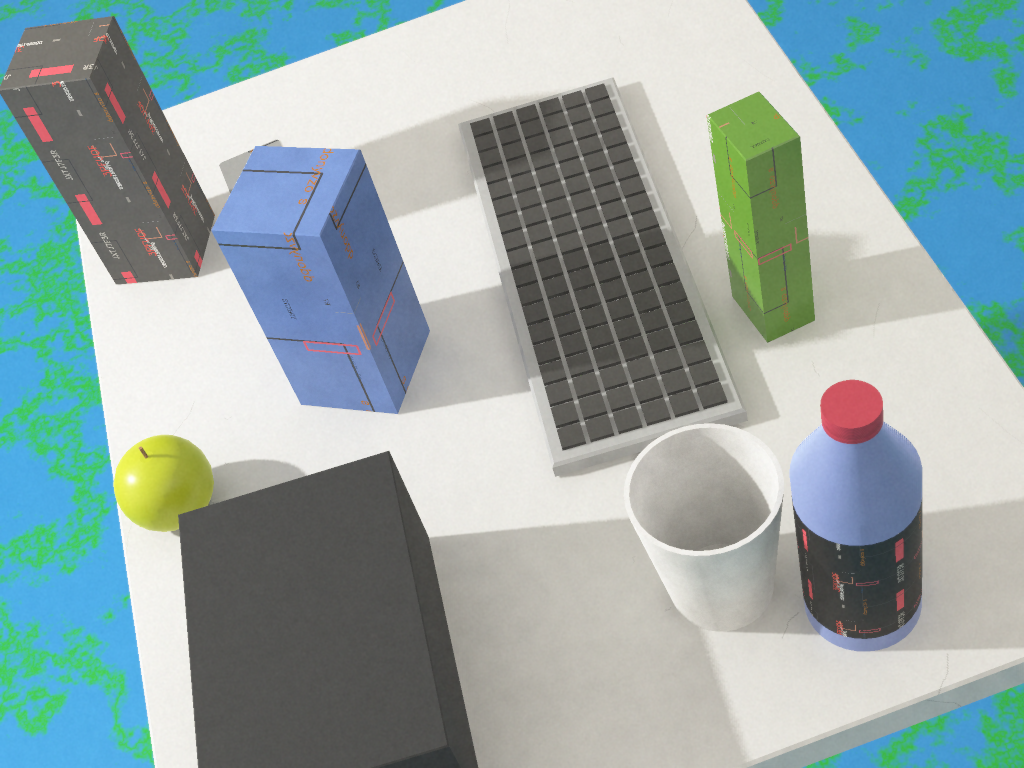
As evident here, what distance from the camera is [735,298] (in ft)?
3.390

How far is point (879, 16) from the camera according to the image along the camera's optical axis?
97.95 inches

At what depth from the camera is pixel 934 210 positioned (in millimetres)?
2194

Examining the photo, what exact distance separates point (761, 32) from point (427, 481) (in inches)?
19.08

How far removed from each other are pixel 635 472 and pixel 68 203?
518 mm

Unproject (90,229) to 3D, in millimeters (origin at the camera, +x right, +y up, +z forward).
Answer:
(-319, 117, 1132)

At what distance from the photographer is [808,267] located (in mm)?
969

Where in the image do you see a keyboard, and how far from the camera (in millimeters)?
[595, 279], 1058 millimeters

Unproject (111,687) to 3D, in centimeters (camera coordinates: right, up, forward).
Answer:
(-52.8, -40.0, 197.1)

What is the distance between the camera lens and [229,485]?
102.8cm

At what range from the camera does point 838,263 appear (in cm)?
103.9

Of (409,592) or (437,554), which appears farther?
(437,554)

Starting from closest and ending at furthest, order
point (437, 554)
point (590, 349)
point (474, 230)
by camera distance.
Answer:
1. point (437, 554)
2. point (590, 349)
3. point (474, 230)

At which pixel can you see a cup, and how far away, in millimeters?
[706, 512], 893 millimeters

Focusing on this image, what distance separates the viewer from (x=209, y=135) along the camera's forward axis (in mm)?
1276

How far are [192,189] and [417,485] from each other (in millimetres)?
336

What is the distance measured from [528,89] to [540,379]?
321 mm

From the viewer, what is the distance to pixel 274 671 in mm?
812

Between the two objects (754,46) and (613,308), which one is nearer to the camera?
(613,308)
